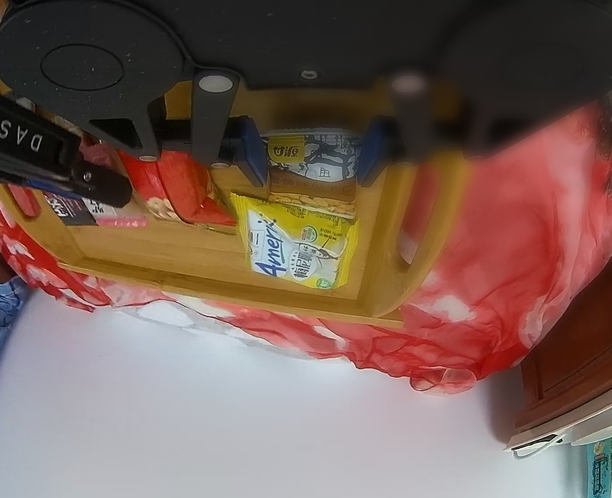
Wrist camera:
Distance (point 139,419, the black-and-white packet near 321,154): 49.6 cm
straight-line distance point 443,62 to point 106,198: 16.2 cm
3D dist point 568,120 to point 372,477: 47.1 cm
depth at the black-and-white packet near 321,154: 14.2 cm
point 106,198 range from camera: 14.8 cm
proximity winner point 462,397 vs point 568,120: point 568,120
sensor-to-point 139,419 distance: 42.0 cm
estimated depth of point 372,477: 37.8 cm
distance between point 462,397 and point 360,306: 33.0 cm
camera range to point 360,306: 27.8 cm
